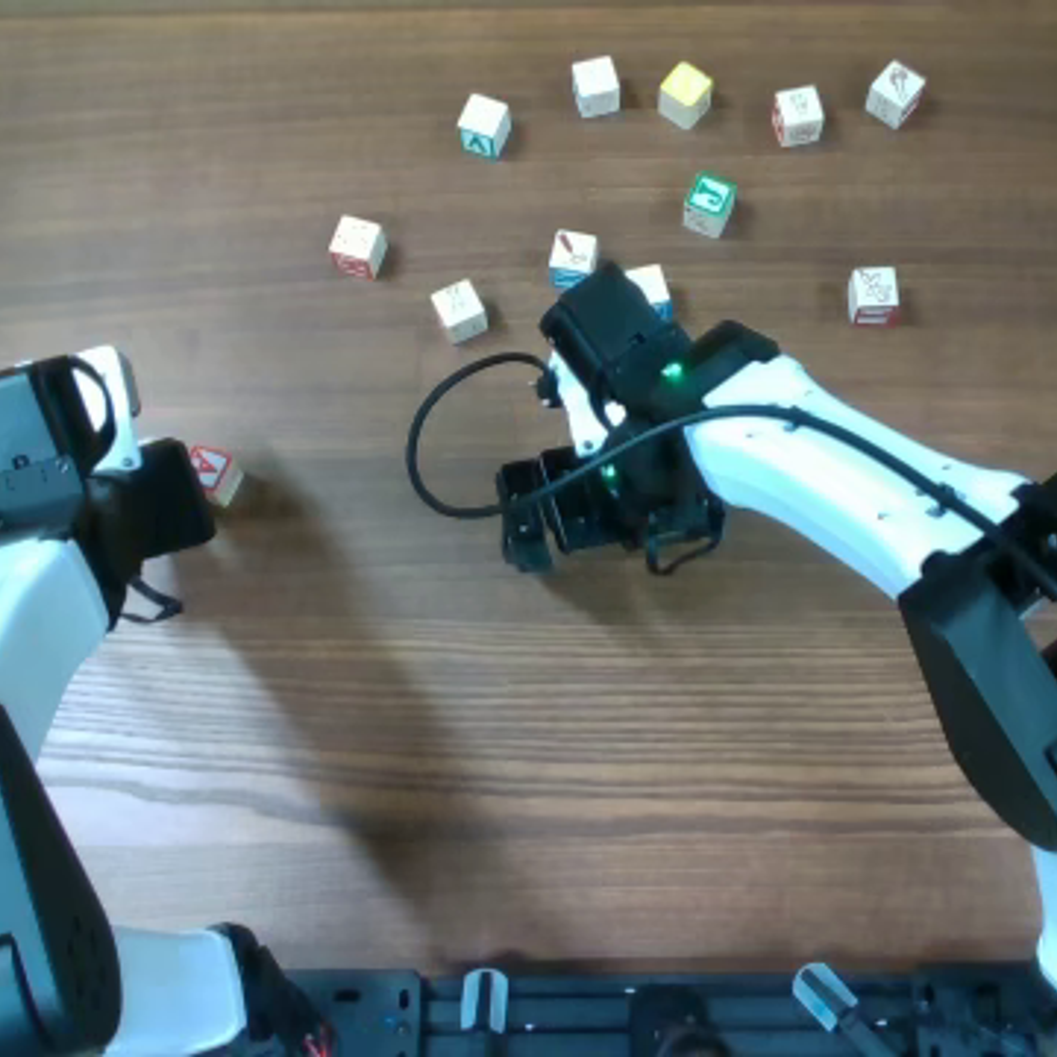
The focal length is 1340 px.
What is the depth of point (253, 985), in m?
0.701
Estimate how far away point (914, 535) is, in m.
0.518
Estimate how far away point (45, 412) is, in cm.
68.9
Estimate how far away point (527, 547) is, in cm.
81.9
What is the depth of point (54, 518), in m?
0.643
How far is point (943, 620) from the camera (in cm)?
48.0
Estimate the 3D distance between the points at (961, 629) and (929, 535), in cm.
4.8
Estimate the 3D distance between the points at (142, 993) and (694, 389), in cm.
36.6
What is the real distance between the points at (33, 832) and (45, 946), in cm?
3.8
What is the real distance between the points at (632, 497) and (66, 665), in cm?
32.7
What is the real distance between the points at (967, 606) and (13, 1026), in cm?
35.4
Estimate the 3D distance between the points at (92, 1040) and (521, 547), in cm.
42.0
